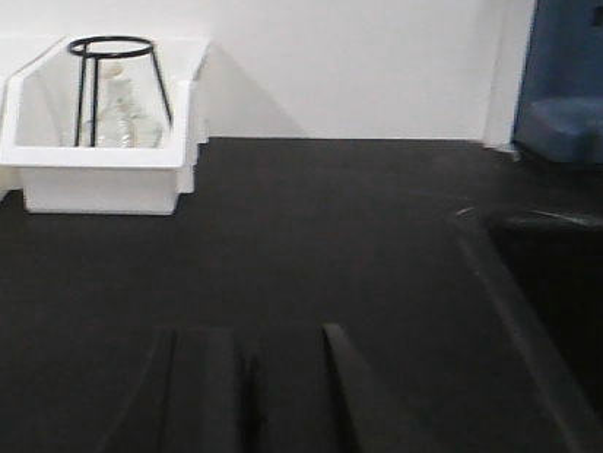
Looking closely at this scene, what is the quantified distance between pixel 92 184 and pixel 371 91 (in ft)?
1.14

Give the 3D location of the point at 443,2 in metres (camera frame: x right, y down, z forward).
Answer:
(0.149, -0.238, 0.771)

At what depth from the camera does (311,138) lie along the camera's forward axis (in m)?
0.83

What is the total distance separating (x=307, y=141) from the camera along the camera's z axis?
81.9cm

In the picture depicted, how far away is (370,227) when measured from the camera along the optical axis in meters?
0.62

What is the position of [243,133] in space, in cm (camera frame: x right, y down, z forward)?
(-6.7, -10.7, 82.7)

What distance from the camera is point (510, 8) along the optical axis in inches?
30.30

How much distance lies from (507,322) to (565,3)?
397 millimetres

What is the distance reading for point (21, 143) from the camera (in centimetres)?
59.5

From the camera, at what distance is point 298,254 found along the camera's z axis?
1.886 feet

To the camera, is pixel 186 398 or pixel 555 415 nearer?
pixel 186 398

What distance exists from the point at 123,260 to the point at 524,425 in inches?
11.98

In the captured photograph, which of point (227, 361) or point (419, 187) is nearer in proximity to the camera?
point (227, 361)

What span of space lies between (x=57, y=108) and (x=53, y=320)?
27.9 centimetres

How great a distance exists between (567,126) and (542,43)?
99mm

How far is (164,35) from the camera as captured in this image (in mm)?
774

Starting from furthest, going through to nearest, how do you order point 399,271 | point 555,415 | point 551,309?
point 551,309
point 399,271
point 555,415

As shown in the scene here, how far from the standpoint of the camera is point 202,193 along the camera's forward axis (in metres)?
0.68

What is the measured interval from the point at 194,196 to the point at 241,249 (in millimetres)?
113

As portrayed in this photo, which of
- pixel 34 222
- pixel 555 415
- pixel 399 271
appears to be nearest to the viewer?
pixel 555 415

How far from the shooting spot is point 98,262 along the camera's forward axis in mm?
552

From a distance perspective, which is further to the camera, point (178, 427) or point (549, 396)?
point (549, 396)

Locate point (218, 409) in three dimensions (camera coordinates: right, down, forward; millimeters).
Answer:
(-11, 23, 93)
